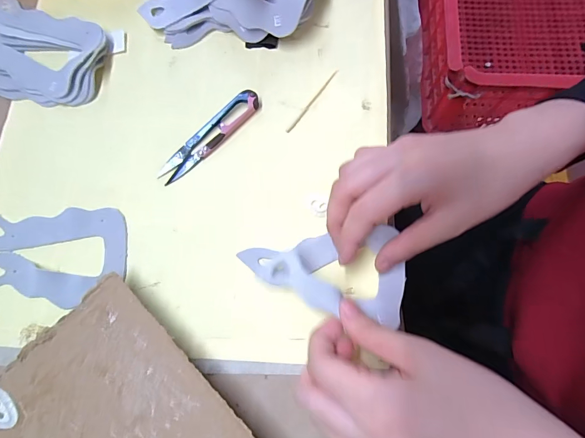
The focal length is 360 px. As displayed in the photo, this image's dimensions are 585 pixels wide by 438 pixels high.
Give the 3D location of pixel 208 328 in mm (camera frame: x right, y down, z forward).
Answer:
(-60, 79, 260)

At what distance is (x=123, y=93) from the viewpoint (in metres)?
0.309

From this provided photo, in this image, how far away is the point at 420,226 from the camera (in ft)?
0.765

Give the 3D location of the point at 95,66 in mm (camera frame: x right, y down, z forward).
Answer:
(-166, -128, 305)

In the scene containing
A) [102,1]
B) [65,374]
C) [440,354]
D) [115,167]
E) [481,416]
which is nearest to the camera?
[481,416]

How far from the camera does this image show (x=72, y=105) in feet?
1.005

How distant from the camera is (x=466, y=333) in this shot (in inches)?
15.01

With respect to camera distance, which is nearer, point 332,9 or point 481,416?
point 481,416

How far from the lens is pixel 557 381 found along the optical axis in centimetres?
26.1

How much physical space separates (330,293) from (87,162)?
0.222 metres

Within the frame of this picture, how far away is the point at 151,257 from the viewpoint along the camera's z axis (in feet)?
0.889

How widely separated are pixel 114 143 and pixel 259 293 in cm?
17.3

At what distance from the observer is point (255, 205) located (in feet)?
0.921

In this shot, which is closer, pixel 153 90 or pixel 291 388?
pixel 291 388

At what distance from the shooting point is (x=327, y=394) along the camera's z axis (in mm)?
196

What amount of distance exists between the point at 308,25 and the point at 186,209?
0.191 meters

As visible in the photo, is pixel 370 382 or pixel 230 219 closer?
pixel 370 382

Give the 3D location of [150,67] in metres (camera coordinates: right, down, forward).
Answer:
(-0.123, -0.132, 0.315)

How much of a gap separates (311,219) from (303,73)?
0.129 meters

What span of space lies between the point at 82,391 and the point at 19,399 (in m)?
0.040

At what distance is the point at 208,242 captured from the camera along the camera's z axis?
0.902 ft

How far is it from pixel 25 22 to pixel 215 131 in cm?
19.9

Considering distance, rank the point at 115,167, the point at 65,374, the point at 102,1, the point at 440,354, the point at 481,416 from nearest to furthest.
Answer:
the point at 481,416 → the point at 440,354 → the point at 65,374 → the point at 115,167 → the point at 102,1
